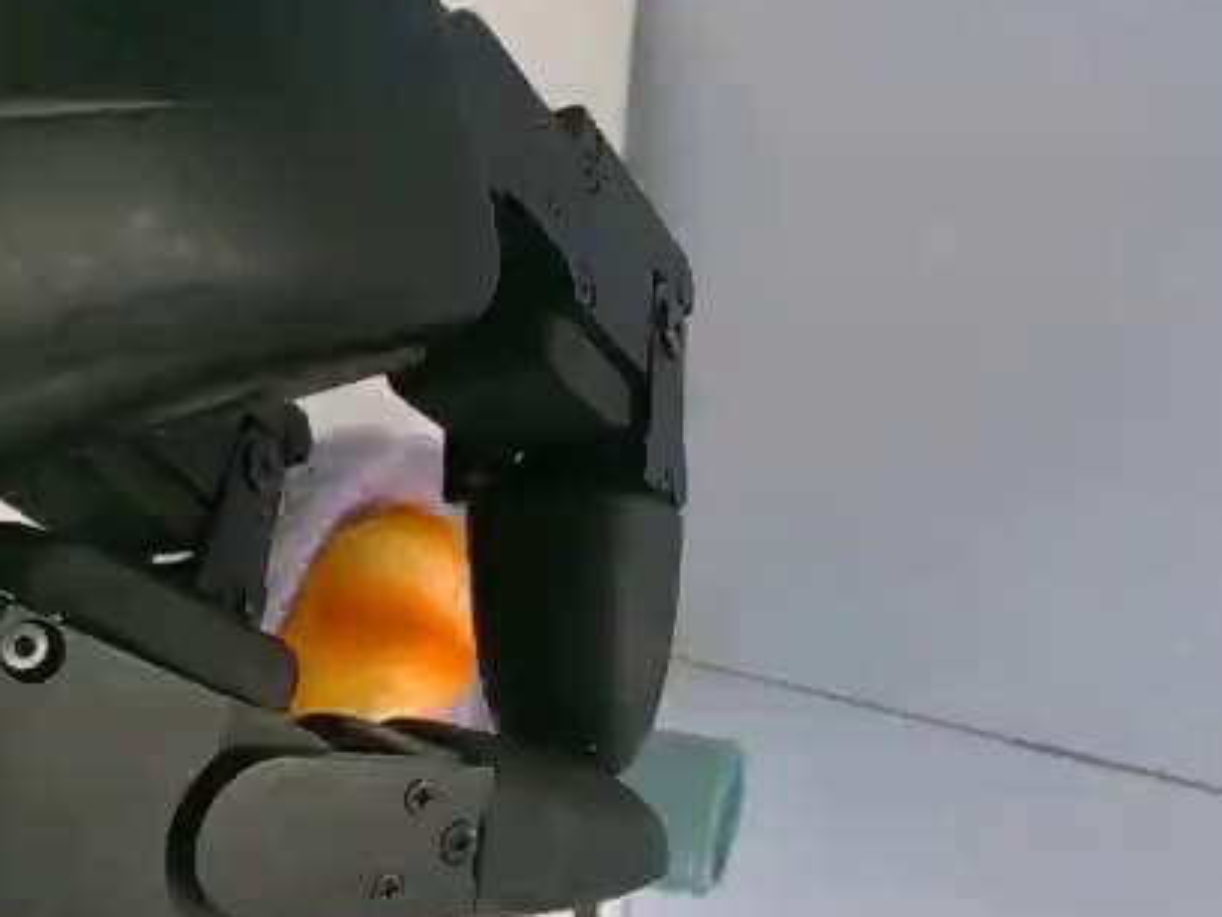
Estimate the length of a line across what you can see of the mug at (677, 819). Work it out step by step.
Physical size ≈ 7.9 cm
Endpoints: (666, 892), (692, 735)
Size in pixels = √((692 − 666)² + (892 − 735)²) = 159 px
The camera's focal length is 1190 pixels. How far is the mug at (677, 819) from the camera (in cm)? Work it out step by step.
Distance from the camera = focal length × physical size / size in pixels = 1190 × 7.9 / 159 = 59.1 cm
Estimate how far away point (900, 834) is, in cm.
66.1
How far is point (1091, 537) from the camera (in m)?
0.54
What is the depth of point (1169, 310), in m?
0.48
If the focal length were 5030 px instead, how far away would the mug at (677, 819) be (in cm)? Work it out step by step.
Distance from the camera = focal length × physical size / size in pixels = 5030 × 7.9 / 159 = 249.9 cm
